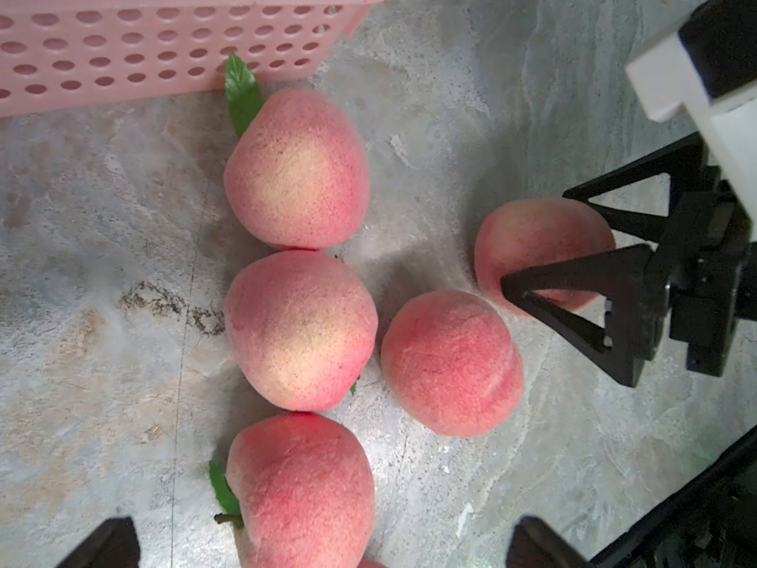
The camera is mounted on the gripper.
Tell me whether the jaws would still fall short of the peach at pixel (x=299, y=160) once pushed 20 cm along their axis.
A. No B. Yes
A. No
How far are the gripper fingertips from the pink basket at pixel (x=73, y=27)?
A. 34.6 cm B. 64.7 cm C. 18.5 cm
C. 18.5 cm
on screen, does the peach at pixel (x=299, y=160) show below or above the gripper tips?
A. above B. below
A. above
